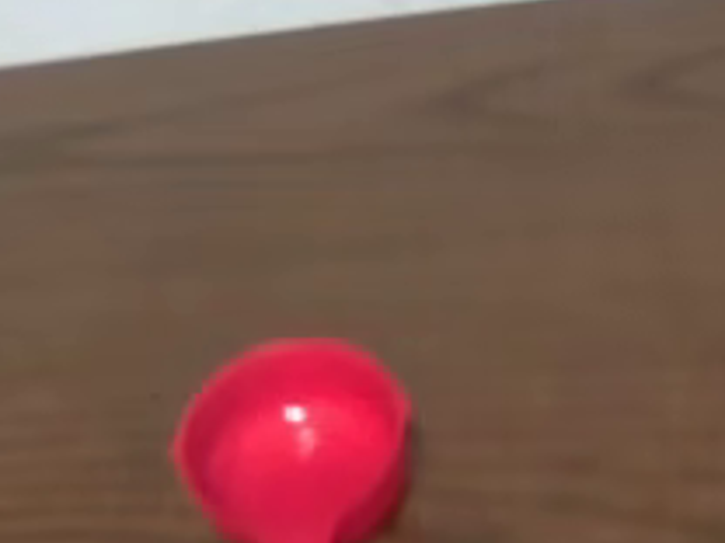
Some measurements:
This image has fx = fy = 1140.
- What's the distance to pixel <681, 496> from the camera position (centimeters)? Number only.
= 31.4
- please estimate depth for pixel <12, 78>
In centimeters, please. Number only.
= 60.6
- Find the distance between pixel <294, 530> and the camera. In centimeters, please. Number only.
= 30.4
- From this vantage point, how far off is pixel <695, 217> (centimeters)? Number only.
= 41.5
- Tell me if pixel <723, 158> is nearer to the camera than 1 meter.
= Yes
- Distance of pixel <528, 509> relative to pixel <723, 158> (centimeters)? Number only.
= 19.0
